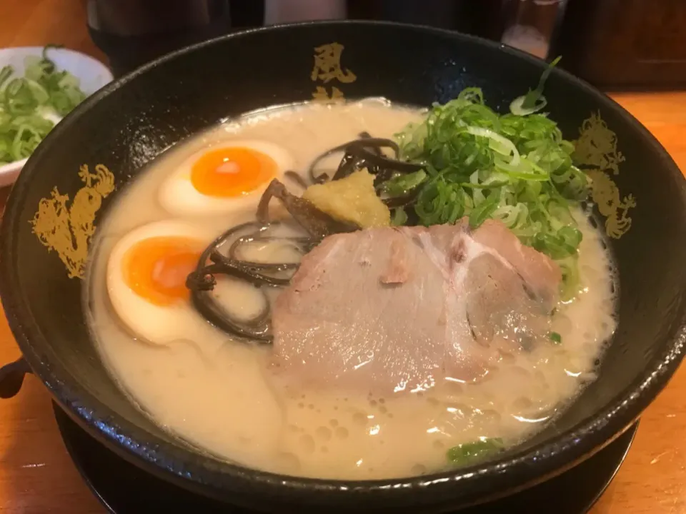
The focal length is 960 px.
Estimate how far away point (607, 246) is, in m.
0.33
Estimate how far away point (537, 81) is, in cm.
35.4
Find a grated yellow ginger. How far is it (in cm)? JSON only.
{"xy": [351, 200], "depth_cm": 32.3}
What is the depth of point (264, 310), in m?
0.31
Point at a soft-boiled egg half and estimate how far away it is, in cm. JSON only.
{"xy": [224, 178], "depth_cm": 35.7}
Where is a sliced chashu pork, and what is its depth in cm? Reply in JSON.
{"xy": [411, 308], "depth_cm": 29.2}
